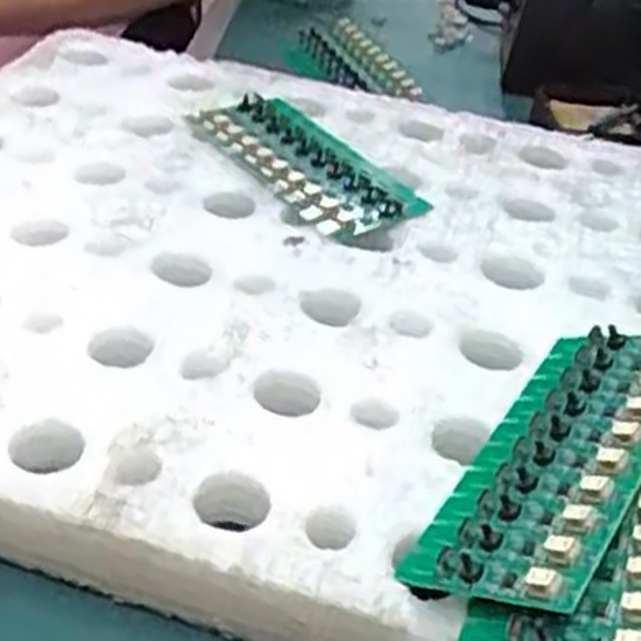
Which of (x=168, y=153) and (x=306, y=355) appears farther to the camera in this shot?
(x=168, y=153)

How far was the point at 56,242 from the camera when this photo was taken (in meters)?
0.462

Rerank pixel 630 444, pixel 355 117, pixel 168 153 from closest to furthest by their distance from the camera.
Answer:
pixel 630 444
pixel 168 153
pixel 355 117

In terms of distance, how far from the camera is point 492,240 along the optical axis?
1.663ft

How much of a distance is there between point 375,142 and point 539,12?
22.2 cm

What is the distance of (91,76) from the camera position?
60.2 cm

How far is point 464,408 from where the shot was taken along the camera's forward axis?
1.305 feet

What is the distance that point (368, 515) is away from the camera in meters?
0.351

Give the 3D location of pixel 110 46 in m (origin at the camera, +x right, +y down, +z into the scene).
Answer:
(-0.131, -0.171, 0.637)

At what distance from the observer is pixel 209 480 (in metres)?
0.355

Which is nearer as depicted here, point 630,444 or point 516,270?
point 630,444

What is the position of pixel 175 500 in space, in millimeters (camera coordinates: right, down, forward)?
(-49, 61, 348)

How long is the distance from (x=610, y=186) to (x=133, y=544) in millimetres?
341

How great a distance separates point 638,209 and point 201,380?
0.889 feet

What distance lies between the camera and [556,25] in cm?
73.0

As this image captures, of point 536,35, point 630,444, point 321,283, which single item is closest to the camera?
point 630,444

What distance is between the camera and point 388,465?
1.219ft

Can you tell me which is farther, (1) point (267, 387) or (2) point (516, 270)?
(2) point (516, 270)

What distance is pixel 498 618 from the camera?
1.022 feet

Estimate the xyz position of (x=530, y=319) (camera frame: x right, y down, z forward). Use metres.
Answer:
(0.091, 0.000, 0.451)

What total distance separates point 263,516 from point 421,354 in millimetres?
112

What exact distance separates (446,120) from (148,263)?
0.218 meters

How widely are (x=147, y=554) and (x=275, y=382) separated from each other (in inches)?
3.70
